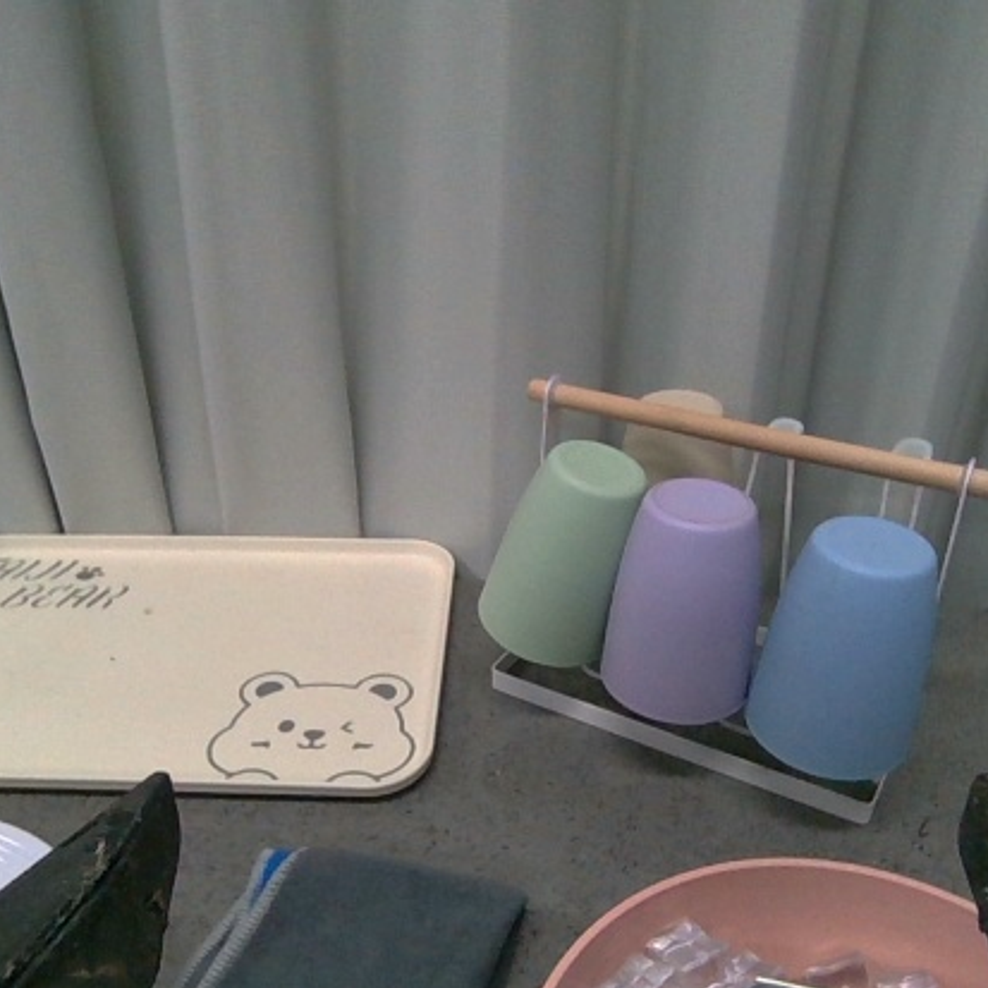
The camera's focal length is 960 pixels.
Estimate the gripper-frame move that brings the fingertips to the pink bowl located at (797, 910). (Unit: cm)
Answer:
10.7 centimeters right, then 19.9 centimeters down, then 15.9 centimeters forward
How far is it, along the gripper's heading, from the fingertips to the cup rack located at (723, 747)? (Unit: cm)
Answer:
33.1 centimeters
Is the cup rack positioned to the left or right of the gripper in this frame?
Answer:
Right
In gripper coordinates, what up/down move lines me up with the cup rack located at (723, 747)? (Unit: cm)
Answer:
26.7 centimeters down
